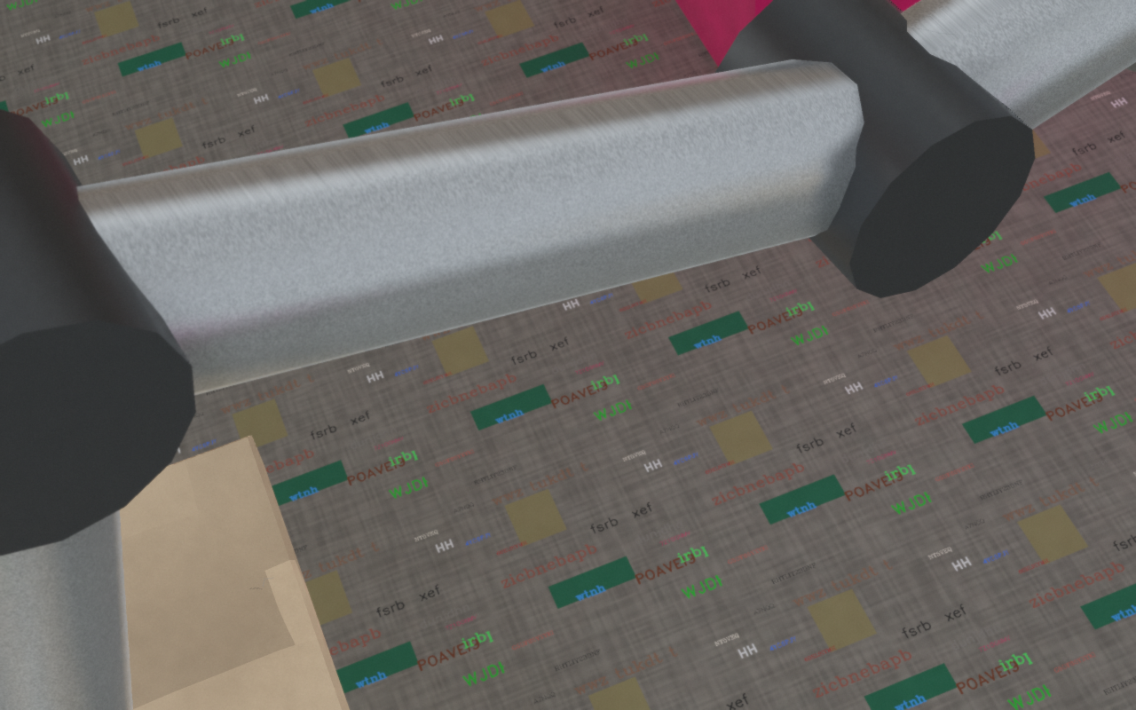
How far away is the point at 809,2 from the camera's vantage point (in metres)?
0.42

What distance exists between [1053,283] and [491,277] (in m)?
1.42

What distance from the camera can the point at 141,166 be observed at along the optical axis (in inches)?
73.81

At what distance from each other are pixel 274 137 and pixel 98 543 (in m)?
1.58

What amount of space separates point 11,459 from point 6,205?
42 mm

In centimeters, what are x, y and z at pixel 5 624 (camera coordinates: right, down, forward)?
(-10.8, 5.2, 33.8)

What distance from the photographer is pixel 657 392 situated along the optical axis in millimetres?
1651

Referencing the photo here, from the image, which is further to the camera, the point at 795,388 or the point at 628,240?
the point at 795,388

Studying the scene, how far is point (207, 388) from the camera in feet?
1.06

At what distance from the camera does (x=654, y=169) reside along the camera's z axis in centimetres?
36.6

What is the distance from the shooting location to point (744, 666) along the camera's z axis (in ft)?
4.87

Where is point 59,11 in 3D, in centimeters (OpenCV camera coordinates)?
(-58.3, -39.3, 202.6)

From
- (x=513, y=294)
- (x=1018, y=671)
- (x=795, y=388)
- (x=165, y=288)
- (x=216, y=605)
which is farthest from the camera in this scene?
(x=795, y=388)

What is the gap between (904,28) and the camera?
418 millimetres

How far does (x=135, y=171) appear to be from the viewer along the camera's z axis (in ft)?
6.14

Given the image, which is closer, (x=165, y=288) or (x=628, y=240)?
(x=165, y=288)

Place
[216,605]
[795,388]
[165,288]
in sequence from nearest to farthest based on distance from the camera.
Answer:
[165,288], [216,605], [795,388]

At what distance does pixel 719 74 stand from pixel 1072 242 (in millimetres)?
1390

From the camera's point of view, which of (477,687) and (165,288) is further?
(477,687)

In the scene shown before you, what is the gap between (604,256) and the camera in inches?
14.33

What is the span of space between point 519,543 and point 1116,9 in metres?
1.19

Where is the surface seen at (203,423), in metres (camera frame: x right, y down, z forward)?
(-0.345, 0.065, 1.674)

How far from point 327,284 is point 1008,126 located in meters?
0.17
